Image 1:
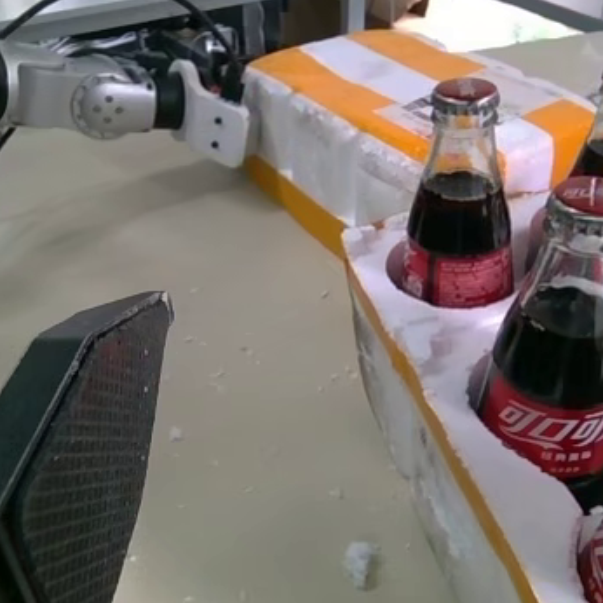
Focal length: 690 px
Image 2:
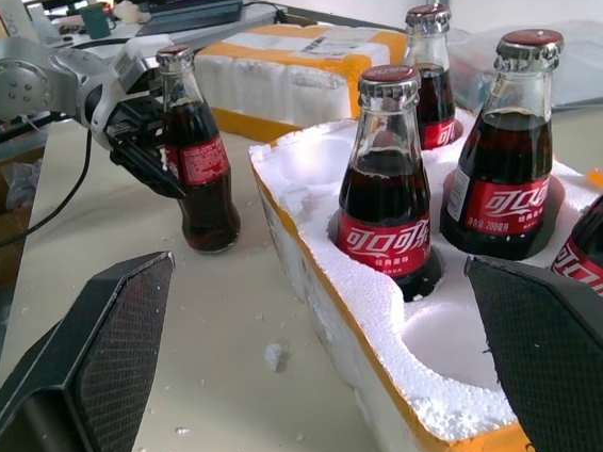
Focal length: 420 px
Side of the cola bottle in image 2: left.
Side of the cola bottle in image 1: right.
